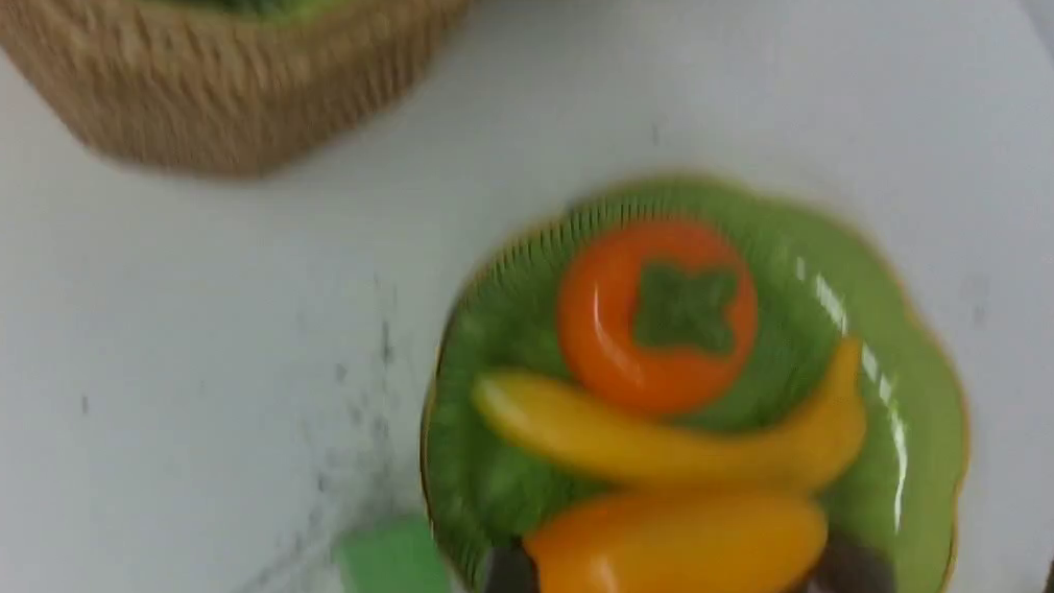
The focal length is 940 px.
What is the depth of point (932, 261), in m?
0.474
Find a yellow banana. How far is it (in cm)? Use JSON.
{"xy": [613, 446], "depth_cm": 39.5}
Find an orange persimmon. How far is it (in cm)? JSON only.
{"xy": [660, 305], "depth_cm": 39.0}
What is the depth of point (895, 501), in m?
0.421
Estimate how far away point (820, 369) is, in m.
0.425
